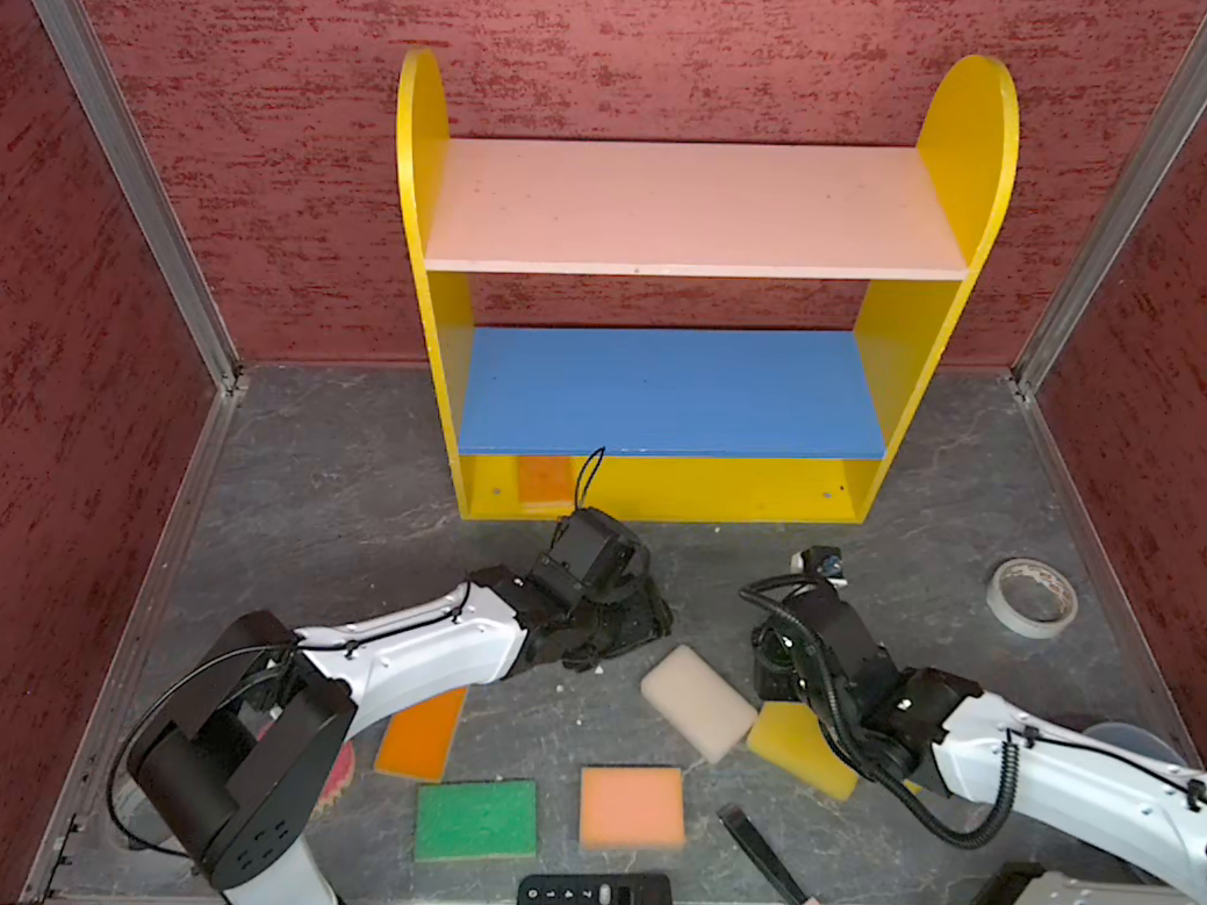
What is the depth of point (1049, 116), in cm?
97.1
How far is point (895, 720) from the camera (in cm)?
62.3
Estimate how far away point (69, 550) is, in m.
0.902
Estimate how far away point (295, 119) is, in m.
0.971
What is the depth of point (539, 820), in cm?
83.6
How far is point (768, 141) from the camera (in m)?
0.973
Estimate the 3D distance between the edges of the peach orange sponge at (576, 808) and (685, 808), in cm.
10.7
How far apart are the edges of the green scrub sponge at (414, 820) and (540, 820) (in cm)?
12.3
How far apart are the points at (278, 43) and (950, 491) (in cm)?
97.4
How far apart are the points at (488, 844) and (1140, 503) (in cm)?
86.5
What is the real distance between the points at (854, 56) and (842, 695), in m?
0.673
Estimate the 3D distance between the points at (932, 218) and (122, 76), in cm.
88.4
